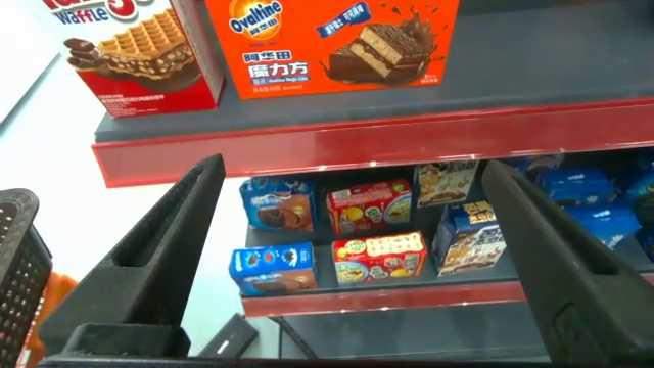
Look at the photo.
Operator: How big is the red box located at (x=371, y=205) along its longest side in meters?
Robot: About 0.145m
